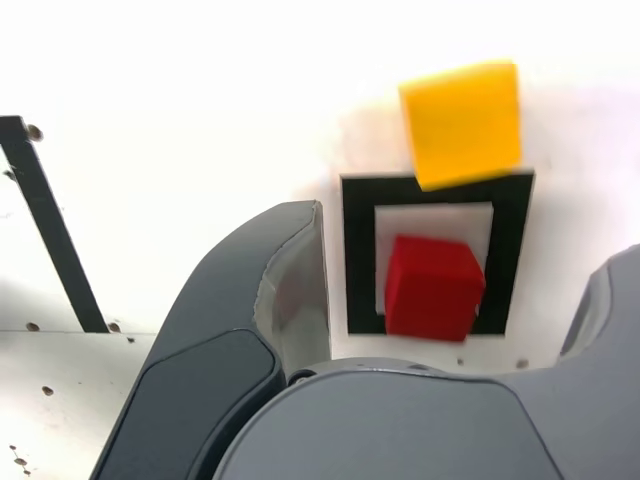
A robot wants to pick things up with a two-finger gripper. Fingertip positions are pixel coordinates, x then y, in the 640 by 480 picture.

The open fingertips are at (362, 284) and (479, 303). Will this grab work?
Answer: Yes

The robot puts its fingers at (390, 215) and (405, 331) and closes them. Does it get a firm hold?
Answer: Yes

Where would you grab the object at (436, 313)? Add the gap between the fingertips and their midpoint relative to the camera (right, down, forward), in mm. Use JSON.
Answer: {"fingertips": [[363, 286], [492, 262]], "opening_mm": 71, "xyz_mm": [60, 19, 217]}

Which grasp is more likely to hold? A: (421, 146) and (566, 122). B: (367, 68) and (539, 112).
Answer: B

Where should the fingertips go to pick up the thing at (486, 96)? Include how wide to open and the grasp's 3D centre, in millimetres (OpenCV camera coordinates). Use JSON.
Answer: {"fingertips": [[379, 133], [523, 98]], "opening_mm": 64, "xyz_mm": [60, -57, 177]}

